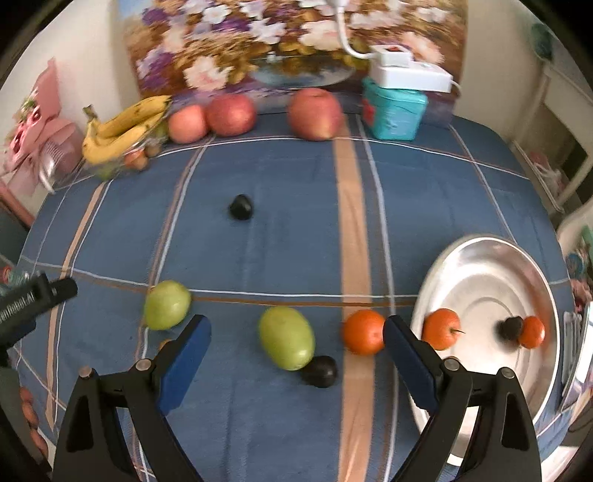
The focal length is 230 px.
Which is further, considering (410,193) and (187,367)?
(410,193)

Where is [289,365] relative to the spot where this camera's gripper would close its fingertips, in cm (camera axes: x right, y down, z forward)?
(-0.6, 4.2, 1.8)

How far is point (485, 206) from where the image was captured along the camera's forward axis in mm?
228

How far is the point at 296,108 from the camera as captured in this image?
10.02 inches

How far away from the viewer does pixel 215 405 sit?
6.17 inches

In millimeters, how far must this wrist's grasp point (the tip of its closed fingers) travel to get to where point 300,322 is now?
34

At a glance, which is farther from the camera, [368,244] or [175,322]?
[368,244]

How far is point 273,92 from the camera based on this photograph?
30.8cm

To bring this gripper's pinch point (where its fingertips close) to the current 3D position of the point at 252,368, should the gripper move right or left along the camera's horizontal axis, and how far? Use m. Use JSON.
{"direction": "left", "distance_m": 0.037}

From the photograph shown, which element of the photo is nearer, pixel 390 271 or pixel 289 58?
pixel 390 271

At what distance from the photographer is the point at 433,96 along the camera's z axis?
0.269 metres

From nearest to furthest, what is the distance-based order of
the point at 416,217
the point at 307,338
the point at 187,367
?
the point at 187,367 → the point at 307,338 → the point at 416,217

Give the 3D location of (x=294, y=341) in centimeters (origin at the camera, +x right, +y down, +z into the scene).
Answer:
(-0.1, 6.0, 15.1)

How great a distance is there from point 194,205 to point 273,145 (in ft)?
0.439

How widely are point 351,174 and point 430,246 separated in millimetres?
123

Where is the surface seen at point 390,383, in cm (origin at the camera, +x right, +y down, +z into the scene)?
(8.0, 10.8, 15.7)

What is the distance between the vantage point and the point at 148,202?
10.36 inches

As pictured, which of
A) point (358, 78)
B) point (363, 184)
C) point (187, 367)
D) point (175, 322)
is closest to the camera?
point (187, 367)

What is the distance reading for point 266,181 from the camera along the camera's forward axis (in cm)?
25.7

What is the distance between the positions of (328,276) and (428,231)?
12.3 cm

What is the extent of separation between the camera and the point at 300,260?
21.2cm

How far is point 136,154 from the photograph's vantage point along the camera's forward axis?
27.8 centimetres

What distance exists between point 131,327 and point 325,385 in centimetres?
20.4

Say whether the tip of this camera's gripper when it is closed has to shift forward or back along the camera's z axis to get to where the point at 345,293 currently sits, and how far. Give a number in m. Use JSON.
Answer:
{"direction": "forward", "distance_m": 0.067}

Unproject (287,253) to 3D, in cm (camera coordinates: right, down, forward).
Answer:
(-0.7, -0.1, 21.6)

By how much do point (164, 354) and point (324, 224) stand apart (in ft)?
0.610

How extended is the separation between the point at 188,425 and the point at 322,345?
5.80 inches
